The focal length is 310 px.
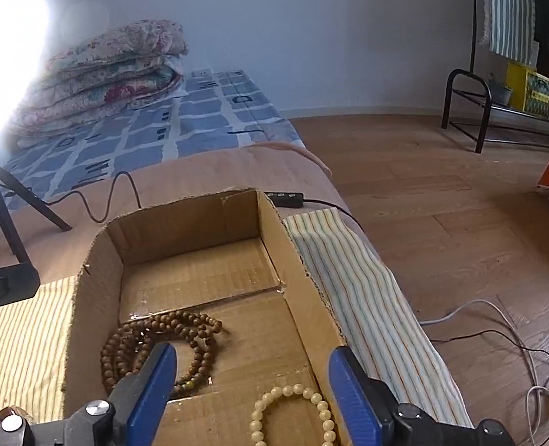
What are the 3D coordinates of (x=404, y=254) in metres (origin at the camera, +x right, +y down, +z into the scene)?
(0.350, 0.075, 0.781)

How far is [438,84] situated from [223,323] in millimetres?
2005

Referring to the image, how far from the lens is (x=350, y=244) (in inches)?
12.95

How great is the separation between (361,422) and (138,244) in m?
0.283

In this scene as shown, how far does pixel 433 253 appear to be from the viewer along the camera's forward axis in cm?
77.6

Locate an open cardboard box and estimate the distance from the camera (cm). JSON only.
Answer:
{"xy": [96, 269], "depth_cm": 24.5}

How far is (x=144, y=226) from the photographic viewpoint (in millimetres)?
293

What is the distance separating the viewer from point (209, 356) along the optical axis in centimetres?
22.1

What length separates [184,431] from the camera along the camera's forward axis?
0.569 ft

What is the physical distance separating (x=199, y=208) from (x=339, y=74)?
5.038 ft

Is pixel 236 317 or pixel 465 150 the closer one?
pixel 236 317

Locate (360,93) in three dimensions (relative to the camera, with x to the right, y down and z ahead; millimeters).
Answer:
(495, -745, 1623)

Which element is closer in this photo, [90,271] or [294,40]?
[90,271]

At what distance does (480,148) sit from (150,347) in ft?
5.426

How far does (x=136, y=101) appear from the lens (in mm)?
966

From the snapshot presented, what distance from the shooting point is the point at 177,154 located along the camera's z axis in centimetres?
58.3

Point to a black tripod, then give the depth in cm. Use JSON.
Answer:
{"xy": [3, 212], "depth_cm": 28.2}

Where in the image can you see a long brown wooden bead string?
(125, 343)

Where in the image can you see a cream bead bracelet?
(292, 428)

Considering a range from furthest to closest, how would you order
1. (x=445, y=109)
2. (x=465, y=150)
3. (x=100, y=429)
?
(x=445, y=109) → (x=465, y=150) → (x=100, y=429)

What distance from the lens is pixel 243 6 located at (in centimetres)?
123.6
